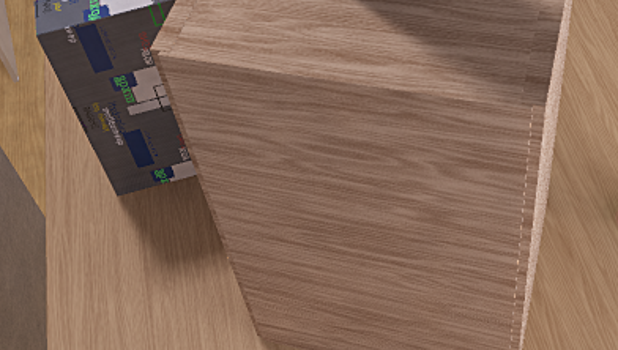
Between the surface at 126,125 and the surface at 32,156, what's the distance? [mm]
1256
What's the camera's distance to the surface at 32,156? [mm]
2219
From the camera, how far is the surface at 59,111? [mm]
1242
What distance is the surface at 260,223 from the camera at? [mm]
800
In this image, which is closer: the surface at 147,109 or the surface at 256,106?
surface at 256,106
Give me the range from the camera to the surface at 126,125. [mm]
1048
